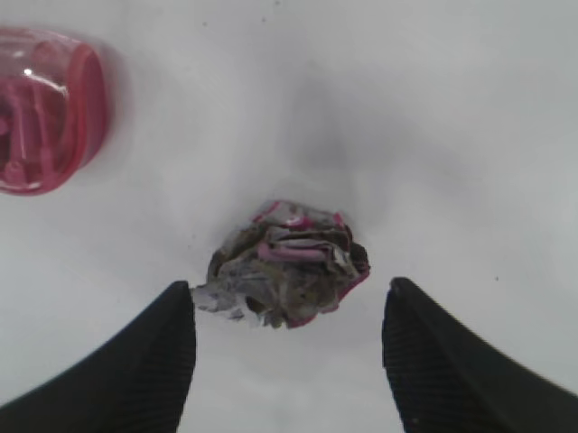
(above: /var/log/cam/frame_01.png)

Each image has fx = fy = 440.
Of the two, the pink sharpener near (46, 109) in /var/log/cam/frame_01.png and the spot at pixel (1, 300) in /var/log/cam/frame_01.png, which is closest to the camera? the pink sharpener near (46, 109) in /var/log/cam/frame_01.png
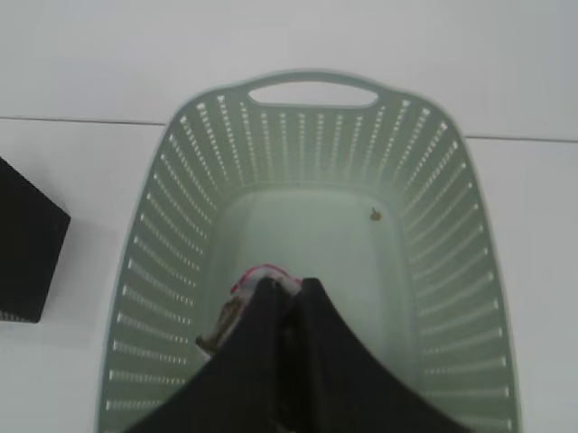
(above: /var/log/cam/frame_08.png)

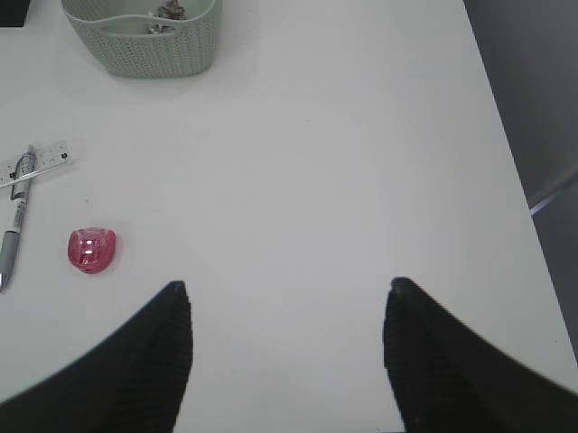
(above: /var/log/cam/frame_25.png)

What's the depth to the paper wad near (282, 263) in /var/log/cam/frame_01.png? approx. 12.3 centimeters
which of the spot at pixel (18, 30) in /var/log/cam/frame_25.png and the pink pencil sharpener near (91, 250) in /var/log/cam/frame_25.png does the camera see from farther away the spot at pixel (18, 30) in /var/log/cam/frame_25.png
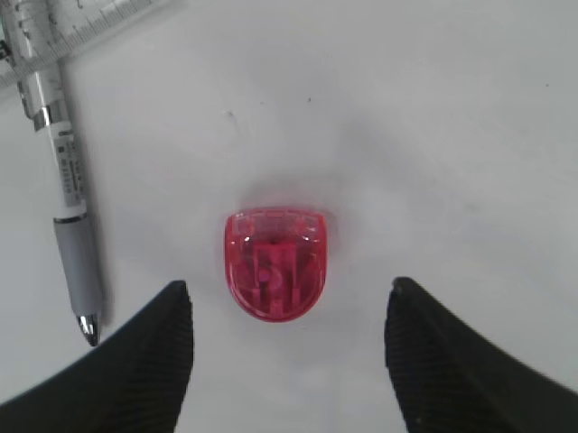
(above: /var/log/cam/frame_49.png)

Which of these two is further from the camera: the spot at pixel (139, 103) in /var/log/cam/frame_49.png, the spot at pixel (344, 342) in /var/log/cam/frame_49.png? the spot at pixel (344, 342) in /var/log/cam/frame_49.png
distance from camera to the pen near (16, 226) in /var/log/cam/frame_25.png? approx. 41.3 centimeters
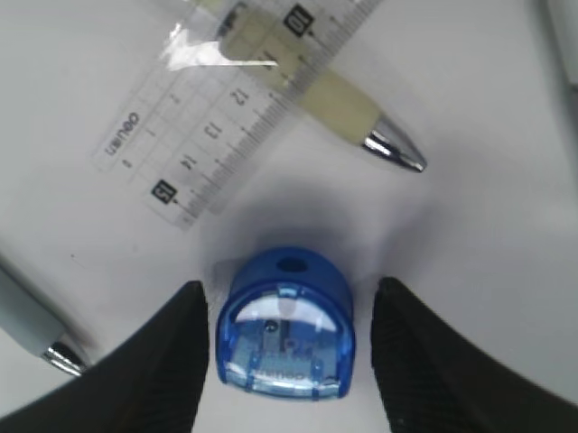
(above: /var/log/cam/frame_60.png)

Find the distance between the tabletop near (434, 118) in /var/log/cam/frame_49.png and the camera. approx. 15.7 centimeters
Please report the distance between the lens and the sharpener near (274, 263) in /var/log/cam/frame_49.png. approx. 15.7 centimeters
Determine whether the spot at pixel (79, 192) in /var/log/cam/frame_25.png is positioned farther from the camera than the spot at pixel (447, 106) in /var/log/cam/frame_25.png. no
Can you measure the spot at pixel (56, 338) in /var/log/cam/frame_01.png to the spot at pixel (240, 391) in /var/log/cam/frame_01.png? approx. 6.8 centimeters
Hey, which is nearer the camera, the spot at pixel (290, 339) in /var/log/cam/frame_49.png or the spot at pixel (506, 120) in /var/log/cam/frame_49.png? the spot at pixel (506, 120) in /var/log/cam/frame_49.png
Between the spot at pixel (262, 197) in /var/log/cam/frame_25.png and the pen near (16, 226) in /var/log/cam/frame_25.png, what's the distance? approx. 23.0 centimeters
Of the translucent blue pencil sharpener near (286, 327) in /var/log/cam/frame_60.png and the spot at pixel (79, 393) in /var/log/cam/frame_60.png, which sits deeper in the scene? the translucent blue pencil sharpener near (286, 327) in /var/log/cam/frame_60.png
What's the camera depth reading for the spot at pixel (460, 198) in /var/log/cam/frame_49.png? approx. 16.5 centimeters
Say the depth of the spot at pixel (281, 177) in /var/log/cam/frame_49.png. approx. 16.4 centimeters
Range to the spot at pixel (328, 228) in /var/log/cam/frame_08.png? approx. 29.0 centimeters
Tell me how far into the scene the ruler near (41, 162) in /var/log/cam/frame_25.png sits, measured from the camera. approx. 44.7 centimeters
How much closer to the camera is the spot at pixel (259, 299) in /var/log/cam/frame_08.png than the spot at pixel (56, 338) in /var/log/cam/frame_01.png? 5.3 centimeters
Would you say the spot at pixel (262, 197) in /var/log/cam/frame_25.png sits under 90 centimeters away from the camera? yes
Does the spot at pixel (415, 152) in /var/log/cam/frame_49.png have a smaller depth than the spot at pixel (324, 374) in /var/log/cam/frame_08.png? no
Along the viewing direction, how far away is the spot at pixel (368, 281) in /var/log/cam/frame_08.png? approx. 27.4 centimeters
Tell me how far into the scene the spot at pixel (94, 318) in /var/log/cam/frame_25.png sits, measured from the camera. approx. 39.1 centimeters
